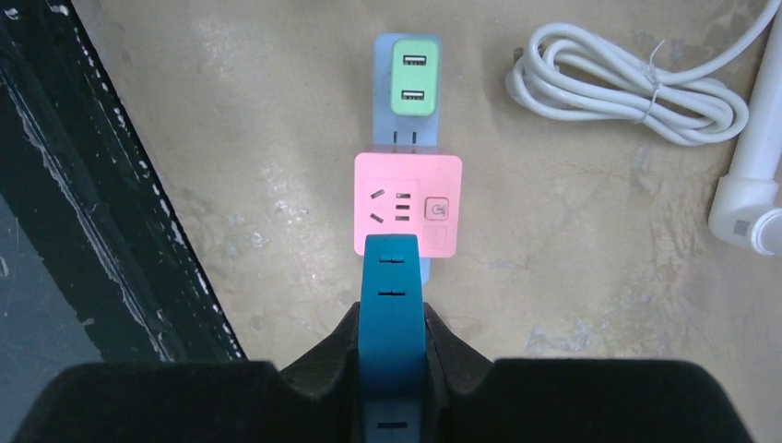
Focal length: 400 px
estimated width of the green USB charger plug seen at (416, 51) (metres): 0.025
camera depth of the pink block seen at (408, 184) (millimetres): 220
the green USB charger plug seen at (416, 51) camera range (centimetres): 21.3
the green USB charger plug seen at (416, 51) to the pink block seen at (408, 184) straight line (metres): 0.070
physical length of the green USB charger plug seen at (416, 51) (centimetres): 3.9
